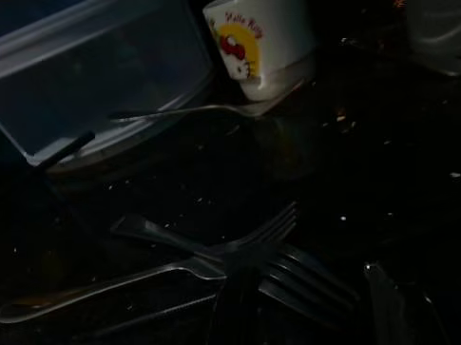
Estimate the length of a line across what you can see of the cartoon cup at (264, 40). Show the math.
Real size ≈ 7.7 cm
Opposite edges: (222, 58), (309, 21)
Size in pixels = √((309 − 222)² + (58 − 21)²) = 95 px
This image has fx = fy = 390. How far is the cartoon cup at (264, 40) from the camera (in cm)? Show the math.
Distance from the camera = focal length × real size / size in pixels = 390 × 7.7 / 95 = 31.6 cm
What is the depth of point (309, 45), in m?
0.319
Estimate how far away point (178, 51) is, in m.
0.379
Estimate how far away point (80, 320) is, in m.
0.188
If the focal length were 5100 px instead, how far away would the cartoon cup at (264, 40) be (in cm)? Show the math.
Distance from the camera = focal length × real size / size in pixels = 5100 × 7.7 / 95 = 413.4 cm
